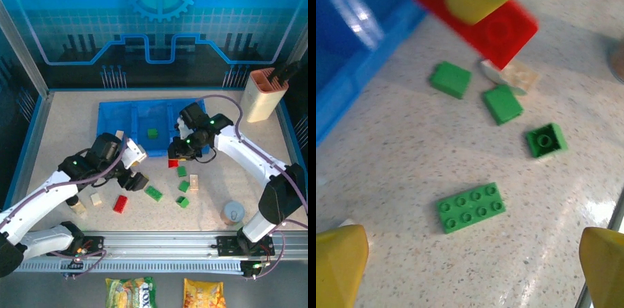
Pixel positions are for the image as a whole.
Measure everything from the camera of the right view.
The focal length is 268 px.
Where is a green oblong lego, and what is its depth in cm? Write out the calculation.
Position in the image: (470, 207)
Endpoints: (439, 218), (500, 195)
Size in the image = √((500 − 439)² + (218 − 195)²) = 65 px
Real size ≈ 6.3 cm
Distance = focal length × real size ÷ size in the image = 268 × 6.3 ÷ 65 = 26.0 cm
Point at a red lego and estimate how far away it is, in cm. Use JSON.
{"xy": [486, 24], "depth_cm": 14.3}
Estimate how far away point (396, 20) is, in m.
0.273
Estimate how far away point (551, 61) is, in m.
0.354
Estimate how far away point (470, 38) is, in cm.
14.7
